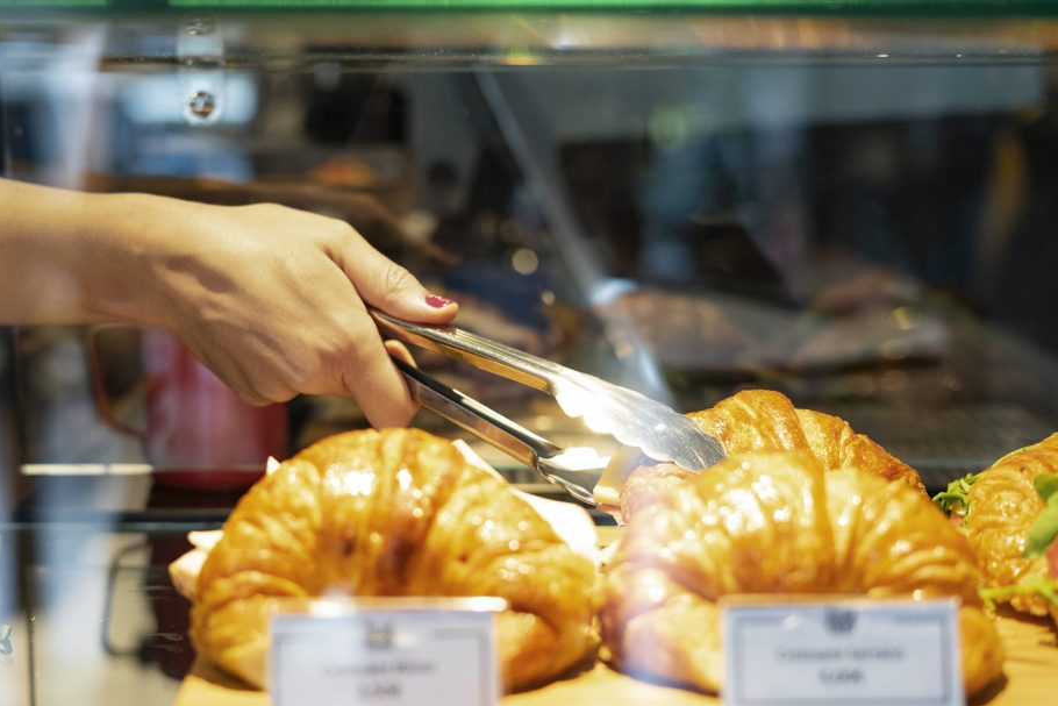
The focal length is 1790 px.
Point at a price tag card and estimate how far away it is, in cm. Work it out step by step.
Location: (842, 661)
Edges: (724, 661), (960, 661)
Span in the image = 960 − 724 = 236 px
Actual span ≈ 7.9 cm
Distance = focal length × actual span ÷ span in the image = 1790 × 7.9 ÷ 236 = 59.9 cm
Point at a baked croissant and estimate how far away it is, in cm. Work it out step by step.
Location: (395, 551)
Edges: (220, 541), (595, 573)
Span in the image = √((595 − 220)² + (573 − 541)²) = 376 px
Actual span ≈ 13.3 cm
Distance = focal length × actual span ÷ span in the image = 1790 × 13.3 ÷ 376 = 63.3 cm
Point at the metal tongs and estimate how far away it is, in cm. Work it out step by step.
Location: (571, 396)
Edges: (371, 312), (712, 464)
Span in the image = √((712 − 371)² + (464 − 312)²) = 373 px
Actual span ≈ 15.7 cm
Distance = focal length × actual span ÷ span in the image = 1790 × 15.7 ÷ 373 = 75.3 cm
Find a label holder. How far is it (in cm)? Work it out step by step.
Location: (383, 668)
Edges: (269, 674), (498, 663)
Span in the image = √((498 − 269)² + (674 − 663)²) = 229 px
Actual span ≈ 7.6 cm
Distance = focal length × actual span ÷ span in the image = 1790 × 7.6 ÷ 229 = 59.4 cm
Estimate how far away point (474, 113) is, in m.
1.010
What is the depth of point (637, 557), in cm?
64.6
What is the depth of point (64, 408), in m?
1.007
